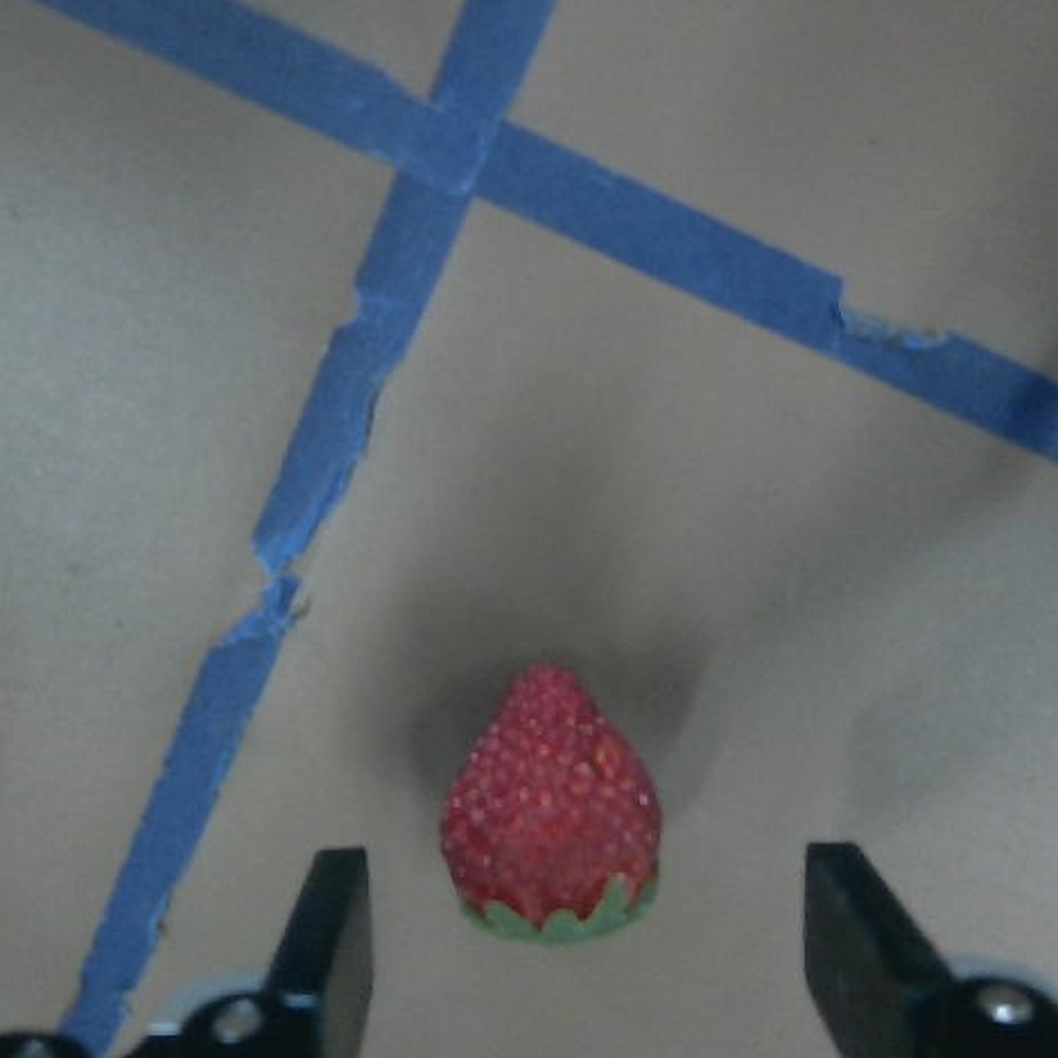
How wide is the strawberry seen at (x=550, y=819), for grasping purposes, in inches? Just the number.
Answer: 1.2
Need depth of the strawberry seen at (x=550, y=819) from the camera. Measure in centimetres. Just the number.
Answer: 13.9
